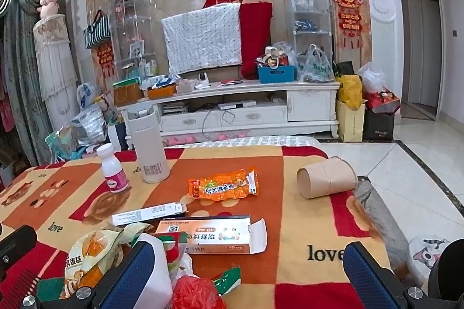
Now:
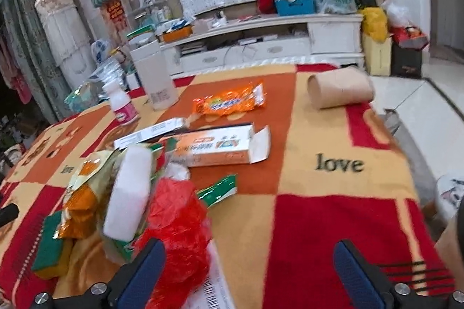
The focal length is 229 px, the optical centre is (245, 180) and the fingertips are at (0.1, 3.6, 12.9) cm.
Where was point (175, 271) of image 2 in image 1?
out of view
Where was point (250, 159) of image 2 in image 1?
[250, 251]
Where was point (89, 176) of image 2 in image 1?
[98, 257]
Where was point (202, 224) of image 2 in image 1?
out of view
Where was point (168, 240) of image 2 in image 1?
out of view
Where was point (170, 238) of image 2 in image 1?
out of view
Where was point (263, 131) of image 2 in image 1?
[259, 223]
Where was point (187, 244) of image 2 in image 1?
out of view
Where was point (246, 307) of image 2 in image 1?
out of view
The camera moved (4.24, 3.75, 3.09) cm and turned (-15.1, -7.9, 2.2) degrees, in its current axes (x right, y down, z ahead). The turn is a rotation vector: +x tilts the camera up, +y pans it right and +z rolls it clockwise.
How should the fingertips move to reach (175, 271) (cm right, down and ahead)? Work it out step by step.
Match in image 1: out of view, so can't triangulate
Depth by eye ~ 13.7 cm
Right of the camera ~ -4.6 cm
Down from the camera ~ 6.0 cm
From the fingertips = (right, down, depth) - fingertips = (-4.6, 6.0, 13.7) - (0.1, 3.6, 12.9) = (-4.7, 2.4, 0.8) cm
Between the fingers? no
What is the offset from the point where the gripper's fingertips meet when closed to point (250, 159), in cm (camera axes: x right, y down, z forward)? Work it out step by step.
Match in image 1: (250, 251)
Lens distortion: small
With the camera's turn undone = (250, 251) rotated by (15.1, 7.9, -2.2) degrees = (283, 188)
Disparity in x = 283 - 250 = 33 px
Pixels from centre = 283 - 245 = 38 px
Depth = (focal length * move right - pixels from centre * move ahead) / disparity = (229 * 4.24 - 38 * 3.09) / 33 = (970.96 - 117.42) / 33 = 853.54 / 33 = 25.9 cm
Right of the camera = (x - centre x) * depth / focal length = (250 - 245) * 25.9 / 229 = 0.6 cm
Down from the camera = (y - centre y) * depth / focal length = (159 - 180) * 25.9 / 229 = -2.4 cm
From the fingertips = (right, down, depth) - fingertips = (0.6, -2.4, 25.9) - (0.1, 3.6, 12.9) = (0.5, -6.0, 13.0) cm
Between the fingers? no
